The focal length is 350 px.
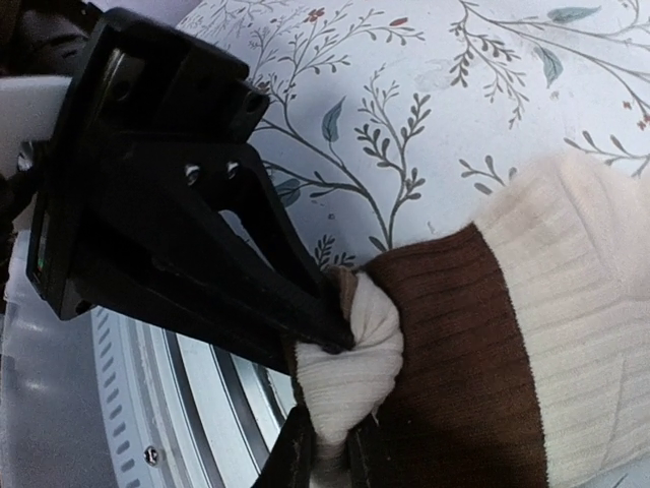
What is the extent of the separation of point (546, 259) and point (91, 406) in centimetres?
25.6

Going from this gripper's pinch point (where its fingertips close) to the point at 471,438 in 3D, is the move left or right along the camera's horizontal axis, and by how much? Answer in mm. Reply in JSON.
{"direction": "right", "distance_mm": 38}

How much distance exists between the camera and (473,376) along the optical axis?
0.279 ft

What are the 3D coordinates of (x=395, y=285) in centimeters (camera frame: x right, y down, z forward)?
(2.1, 1.4, 10.6)

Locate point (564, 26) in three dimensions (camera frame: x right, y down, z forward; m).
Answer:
(0.111, -0.100, 0.114)

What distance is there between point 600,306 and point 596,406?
0.028 m

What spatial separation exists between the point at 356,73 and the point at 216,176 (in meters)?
0.107

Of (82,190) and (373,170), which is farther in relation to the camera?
(373,170)

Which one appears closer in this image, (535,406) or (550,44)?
(535,406)

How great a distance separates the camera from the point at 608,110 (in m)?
0.093

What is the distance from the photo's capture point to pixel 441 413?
3.34 inches

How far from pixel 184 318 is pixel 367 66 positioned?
0.149 metres

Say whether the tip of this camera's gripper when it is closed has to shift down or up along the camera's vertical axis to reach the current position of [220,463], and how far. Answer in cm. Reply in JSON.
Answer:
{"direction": "down", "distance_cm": 3.8}

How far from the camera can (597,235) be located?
0.081 meters

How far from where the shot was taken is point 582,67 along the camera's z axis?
0.339 ft

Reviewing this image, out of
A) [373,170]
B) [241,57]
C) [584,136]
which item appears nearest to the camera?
[584,136]

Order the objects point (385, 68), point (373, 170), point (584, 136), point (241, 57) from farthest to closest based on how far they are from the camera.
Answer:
point (241, 57) > point (385, 68) > point (373, 170) > point (584, 136)

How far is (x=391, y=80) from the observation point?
0.151 m

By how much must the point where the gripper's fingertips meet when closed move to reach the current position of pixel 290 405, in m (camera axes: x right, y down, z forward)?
(-0.014, 0.006, 0.020)

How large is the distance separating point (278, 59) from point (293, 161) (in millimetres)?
102

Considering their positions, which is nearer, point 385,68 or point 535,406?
point 535,406

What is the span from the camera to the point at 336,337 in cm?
8.9

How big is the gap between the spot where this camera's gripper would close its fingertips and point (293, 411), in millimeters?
17

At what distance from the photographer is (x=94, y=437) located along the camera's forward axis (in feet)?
0.529

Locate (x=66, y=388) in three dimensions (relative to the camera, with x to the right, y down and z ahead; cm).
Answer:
(-20.2, 11.4, 19.9)

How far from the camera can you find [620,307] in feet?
0.232

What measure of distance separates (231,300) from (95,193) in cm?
4.3
